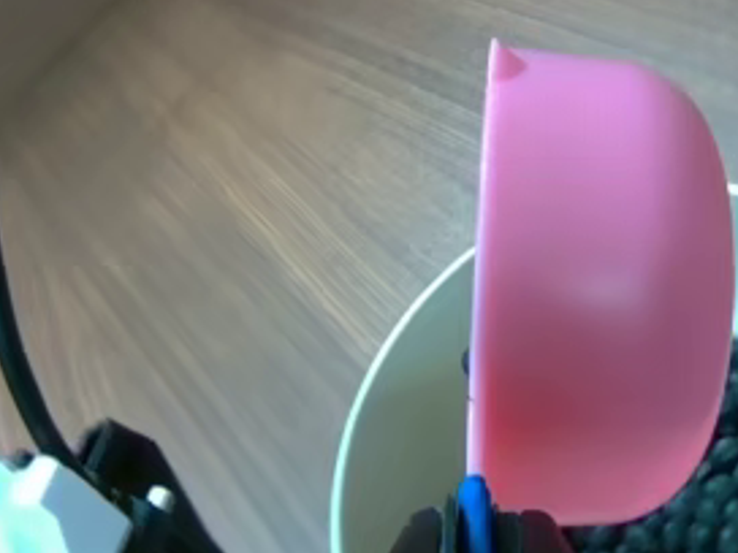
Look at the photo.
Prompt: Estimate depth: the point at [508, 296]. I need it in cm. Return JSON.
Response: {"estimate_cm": 11.2}

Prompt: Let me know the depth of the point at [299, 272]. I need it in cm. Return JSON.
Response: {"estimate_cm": 49.5}

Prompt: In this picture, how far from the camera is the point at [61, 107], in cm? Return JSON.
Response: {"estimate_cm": 79.2}

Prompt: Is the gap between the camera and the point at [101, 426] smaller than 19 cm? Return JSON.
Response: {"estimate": false}

